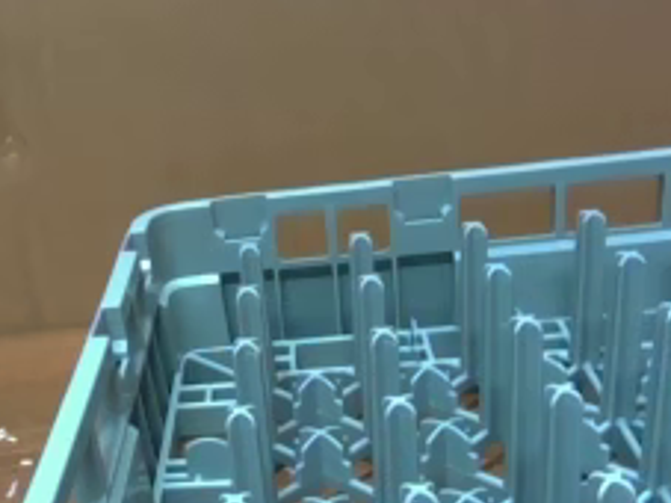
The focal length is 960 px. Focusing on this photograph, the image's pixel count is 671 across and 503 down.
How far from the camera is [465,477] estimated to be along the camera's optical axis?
40.7cm

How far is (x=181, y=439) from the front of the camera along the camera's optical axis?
18.53 inches

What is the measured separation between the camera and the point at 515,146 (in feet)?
2.030

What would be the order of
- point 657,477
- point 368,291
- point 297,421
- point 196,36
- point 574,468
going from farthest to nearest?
point 196,36 > point 297,421 > point 368,291 > point 657,477 > point 574,468

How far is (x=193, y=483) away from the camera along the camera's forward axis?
42.6 cm

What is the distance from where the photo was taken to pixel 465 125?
61.0cm

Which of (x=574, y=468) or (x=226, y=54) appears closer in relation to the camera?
(x=574, y=468)

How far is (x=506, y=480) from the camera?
0.404 m

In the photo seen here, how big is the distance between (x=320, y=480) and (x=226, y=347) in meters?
0.118

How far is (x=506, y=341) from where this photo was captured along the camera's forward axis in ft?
1.503

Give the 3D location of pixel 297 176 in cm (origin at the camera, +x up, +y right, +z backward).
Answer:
(4.6, -2.6, -60.9)

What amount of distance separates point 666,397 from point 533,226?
0.192 m

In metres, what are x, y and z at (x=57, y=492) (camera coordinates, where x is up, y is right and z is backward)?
(-0.071, -0.082, -0.270)

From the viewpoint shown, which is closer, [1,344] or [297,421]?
[297,421]

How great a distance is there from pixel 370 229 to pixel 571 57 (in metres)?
0.167

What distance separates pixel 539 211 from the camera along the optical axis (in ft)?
1.886

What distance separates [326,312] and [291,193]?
0.067 metres

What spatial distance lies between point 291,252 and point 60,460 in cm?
25.8

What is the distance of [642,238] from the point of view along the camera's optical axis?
0.522 m

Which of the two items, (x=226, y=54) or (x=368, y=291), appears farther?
(x=226, y=54)

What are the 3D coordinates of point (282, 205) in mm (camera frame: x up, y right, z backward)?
(23, -30, -513)

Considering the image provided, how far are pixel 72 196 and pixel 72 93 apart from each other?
6.5cm

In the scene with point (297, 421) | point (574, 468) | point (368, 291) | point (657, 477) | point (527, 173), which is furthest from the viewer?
point (527, 173)
